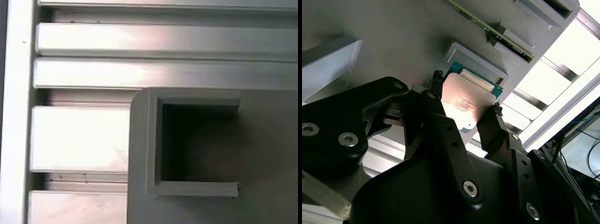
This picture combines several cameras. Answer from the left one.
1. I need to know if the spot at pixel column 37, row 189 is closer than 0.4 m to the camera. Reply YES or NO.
YES
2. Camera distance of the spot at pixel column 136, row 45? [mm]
About 206 mm.
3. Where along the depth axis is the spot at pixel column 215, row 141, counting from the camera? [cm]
Maybe 19 cm.
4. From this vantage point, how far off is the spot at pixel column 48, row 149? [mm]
Somewhere near 204 mm.
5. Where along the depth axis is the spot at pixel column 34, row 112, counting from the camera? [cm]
Depth: 21 cm.
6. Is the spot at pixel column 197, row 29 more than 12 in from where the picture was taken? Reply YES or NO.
NO
